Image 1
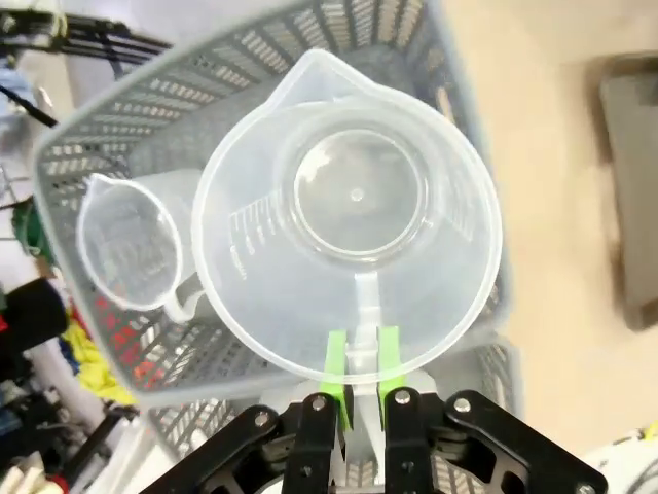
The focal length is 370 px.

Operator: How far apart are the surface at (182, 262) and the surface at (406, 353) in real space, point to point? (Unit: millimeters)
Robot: 174
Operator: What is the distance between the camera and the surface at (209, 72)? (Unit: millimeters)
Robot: 231
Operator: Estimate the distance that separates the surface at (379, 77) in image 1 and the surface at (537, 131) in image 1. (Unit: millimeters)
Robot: 151
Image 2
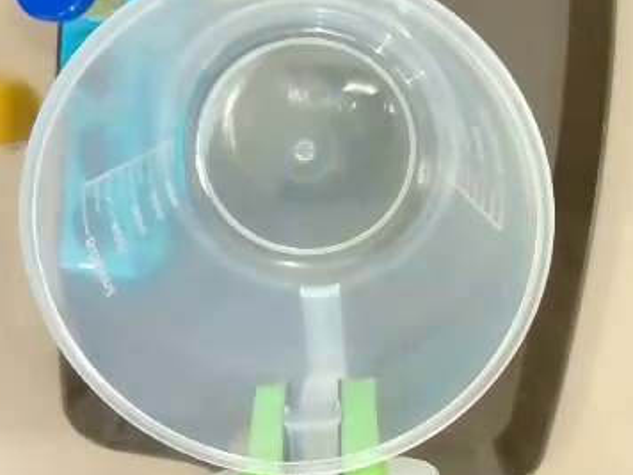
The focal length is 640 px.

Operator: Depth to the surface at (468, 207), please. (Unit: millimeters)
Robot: 151
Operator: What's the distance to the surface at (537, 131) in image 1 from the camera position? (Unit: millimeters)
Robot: 290
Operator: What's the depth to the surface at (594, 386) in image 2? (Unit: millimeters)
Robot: 369
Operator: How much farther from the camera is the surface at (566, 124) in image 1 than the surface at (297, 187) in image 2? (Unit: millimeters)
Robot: 86
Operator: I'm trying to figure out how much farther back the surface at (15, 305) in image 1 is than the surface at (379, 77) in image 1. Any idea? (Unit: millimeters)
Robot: 627
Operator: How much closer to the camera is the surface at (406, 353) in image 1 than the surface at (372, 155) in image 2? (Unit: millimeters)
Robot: 70
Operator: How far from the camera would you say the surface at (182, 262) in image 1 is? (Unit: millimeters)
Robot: 239
